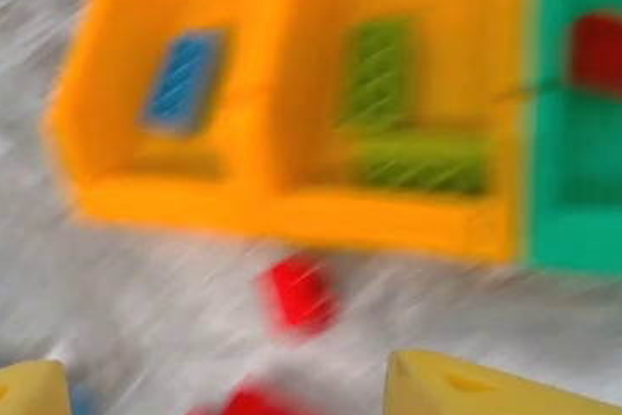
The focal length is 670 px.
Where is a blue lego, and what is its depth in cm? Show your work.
Pixel: (175, 102)
Edge pixels: (168, 131), (199, 31)
Size in the image = √((199 − 168)² + (131 − 31)²) = 105 px
Actual size ≈ 6.7 cm
Distance = focal length × actual size / size in the image = 670 × 6.7 / 105 = 42.8 cm
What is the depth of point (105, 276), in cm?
40.8
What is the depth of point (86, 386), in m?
0.381
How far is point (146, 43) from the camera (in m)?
0.432
